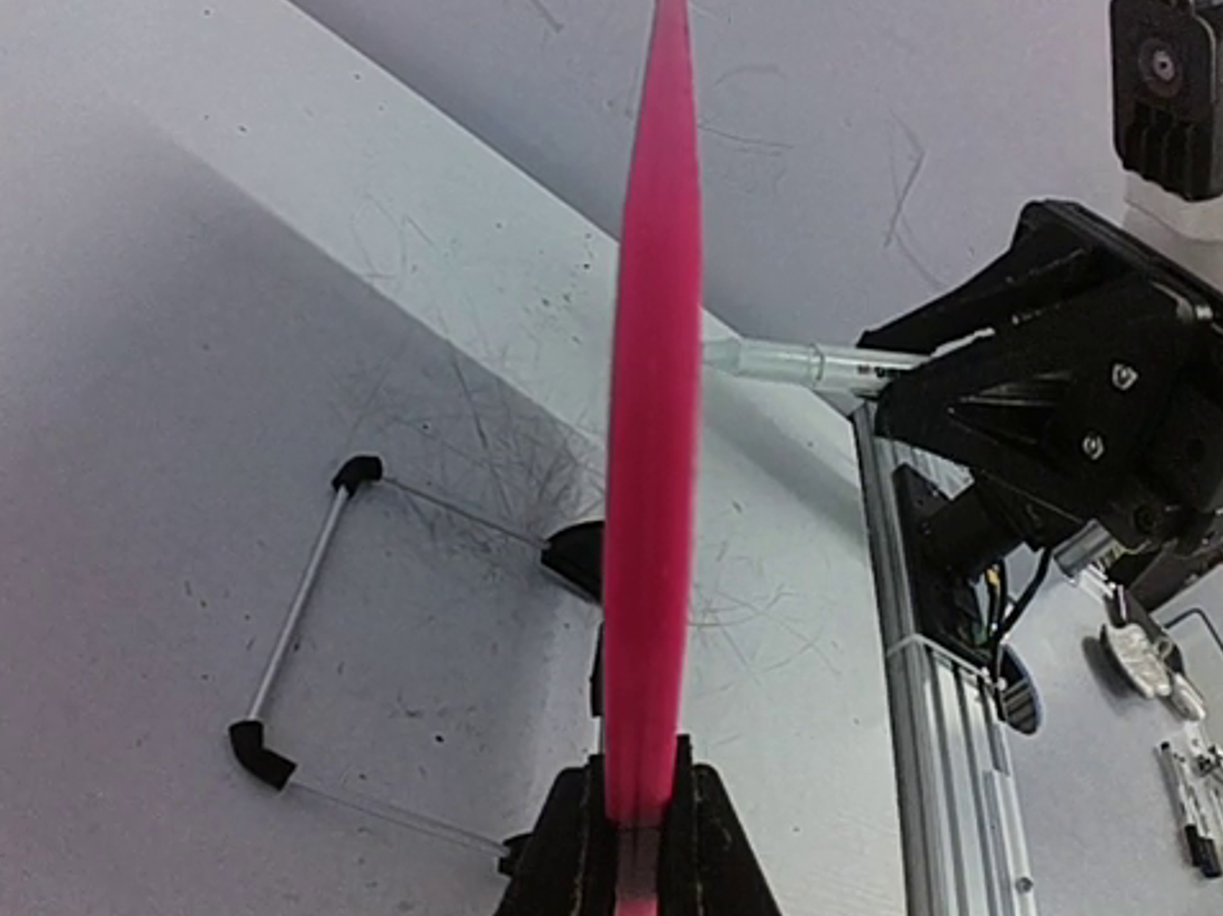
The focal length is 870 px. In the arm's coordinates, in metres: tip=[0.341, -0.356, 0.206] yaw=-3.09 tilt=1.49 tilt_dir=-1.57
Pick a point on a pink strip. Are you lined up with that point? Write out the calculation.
Pink strip: at (655, 342)
Spot straight below the gripper: below the image
Error right in the image ≈ -0.035 m
Error up in the image ≈ 0.000 m
Image right, in the arm's axes = (cos(yaw), sin(yaw)) = (cos(-3.09), sin(-3.09)) = (-0.999, -0.052)
Image up, in the arm's axes = (-sin(yaw), cos(yaw)) = (0.052, -0.999)
Move = error right · image right + error up · image up = -0.035 · (-0.999, -0.052) + 0.000 · (0.052, -0.999) = (0.035, 0.002) m
New position = tip + move = (0.341, -0.356) + (0.035, 0.002) = (0.376, -0.354) m
Distance to move = √(0.035² + 0.002²) = 0.035 m
Lined up (within 0.02 m)? 0.035 ≥ 0.02, so no
